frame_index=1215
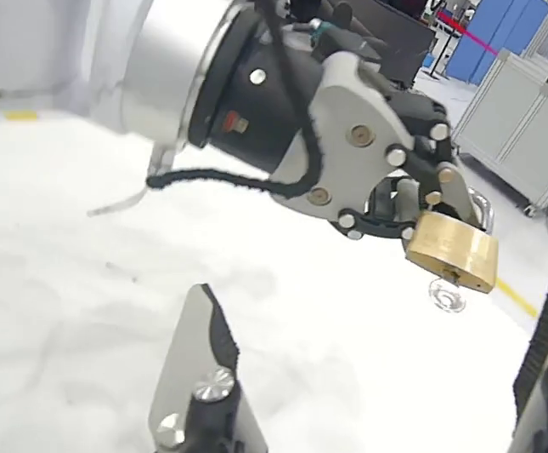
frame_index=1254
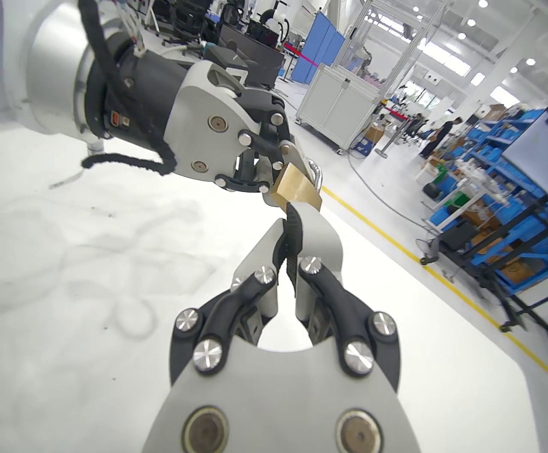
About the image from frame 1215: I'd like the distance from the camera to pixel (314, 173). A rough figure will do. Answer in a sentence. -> The estimated depth of pixel (314, 173) from the camera is 19 cm.
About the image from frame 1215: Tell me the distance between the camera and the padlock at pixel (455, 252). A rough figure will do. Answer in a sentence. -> From where the picture was taken, the padlock at pixel (455, 252) is about 18 cm away.
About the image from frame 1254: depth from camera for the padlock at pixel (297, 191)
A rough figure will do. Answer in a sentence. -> Relative to the camera, the padlock at pixel (297, 191) sits at a depth of 16 cm.
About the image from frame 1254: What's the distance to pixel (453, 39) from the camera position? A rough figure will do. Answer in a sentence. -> The distance between the lens and pixel (453, 39) is 485 cm.
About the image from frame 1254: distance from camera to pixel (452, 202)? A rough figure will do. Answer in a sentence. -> Pixel (452, 202) is at a depth of 256 cm.
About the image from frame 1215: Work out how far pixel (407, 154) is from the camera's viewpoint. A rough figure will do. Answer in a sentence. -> The image puts pixel (407, 154) at a depth of 18 cm.
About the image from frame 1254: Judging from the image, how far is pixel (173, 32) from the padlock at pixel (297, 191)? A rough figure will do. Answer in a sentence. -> The 3D distance between pixel (173, 32) and the padlock at pixel (297, 191) comes to 491 cm.
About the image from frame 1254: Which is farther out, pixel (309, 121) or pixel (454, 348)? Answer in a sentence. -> Of pixel (309, 121) and pixel (454, 348), the one sitting further away is pixel (309, 121).
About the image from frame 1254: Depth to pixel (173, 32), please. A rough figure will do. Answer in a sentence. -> The camera sees pixel (173, 32) at a depth of 339 cm.
